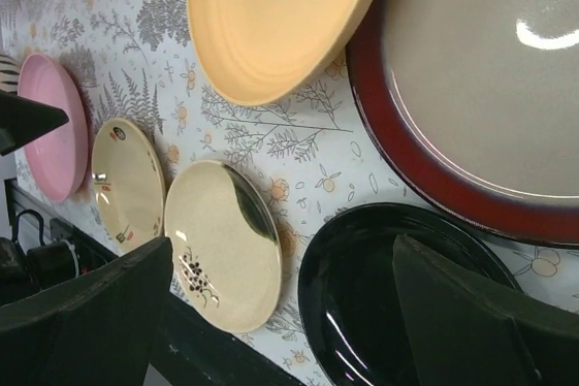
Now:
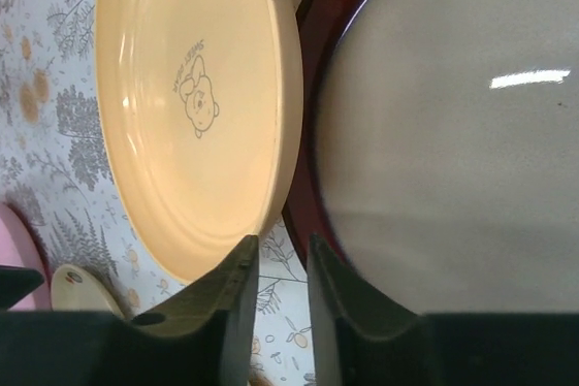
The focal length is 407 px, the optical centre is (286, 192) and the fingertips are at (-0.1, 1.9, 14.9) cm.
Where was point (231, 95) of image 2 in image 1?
out of view
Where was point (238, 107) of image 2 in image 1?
out of view
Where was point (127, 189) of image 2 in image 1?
[198, 29]
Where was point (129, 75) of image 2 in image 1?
out of view
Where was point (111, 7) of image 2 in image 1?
out of view
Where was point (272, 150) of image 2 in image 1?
out of view
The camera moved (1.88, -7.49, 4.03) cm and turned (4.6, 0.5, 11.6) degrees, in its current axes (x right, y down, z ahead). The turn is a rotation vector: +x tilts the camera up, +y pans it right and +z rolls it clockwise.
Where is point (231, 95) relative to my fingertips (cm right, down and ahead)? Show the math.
In image 1: out of view, so can't triangulate
Depth by eye: about 19.6 cm
Right of the camera = (x - centre x) * depth / focal length = (231 - 286) * 19.6 / 407 = -2.6 cm
Down from the camera = (y - centre y) * depth / focal length = (95 - 192) * 19.6 / 407 = -4.7 cm
From the fingertips = (right, down, depth) - fingertips = (-2.6, -4.7, 19.6) - (-0.1, 1.9, 14.9) = (-2.5, -6.6, 4.7) cm
Would the fingertips close on that exact spot? no
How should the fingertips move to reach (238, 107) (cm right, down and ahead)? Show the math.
In image 1: out of view, so can't triangulate
Depth by eye: about 19.3 cm
Right of the camera = (x - centre x) * depth / focal length = (238 - 286) * 19.3 / 407 = -2.3 cm
Down from the camera = (y - centre y) * depth / focal length = (107 - 192) * 19.3 / 407 = -4.0 cm
From the fingertips = (right, down, depth) - fingertips = (-2.3, -4.0, 19.3) - (-0.1, 1.9, 14.9) = (-2.2, -5.9, 4.4) cm
Would the fingertips close on that exact spot? no
